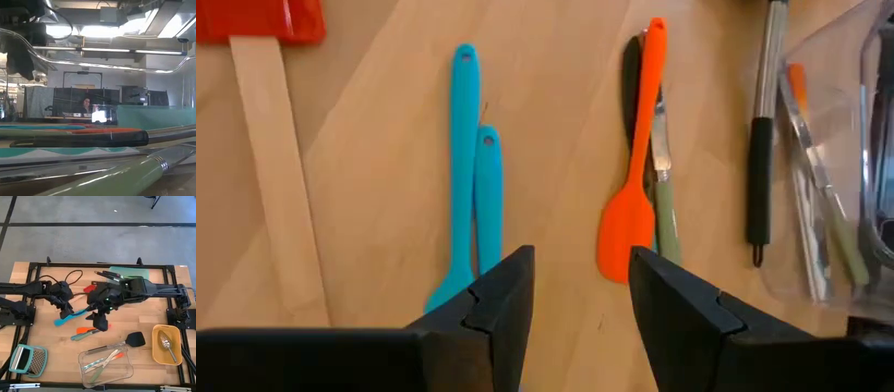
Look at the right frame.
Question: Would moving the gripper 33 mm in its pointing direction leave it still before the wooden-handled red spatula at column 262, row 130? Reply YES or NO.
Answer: YES.

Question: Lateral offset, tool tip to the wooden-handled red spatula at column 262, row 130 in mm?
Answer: left 153

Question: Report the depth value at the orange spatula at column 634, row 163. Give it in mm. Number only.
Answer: 257

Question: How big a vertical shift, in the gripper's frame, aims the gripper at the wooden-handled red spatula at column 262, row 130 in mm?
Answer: up 28

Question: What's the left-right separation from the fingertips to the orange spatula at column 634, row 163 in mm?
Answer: right 51

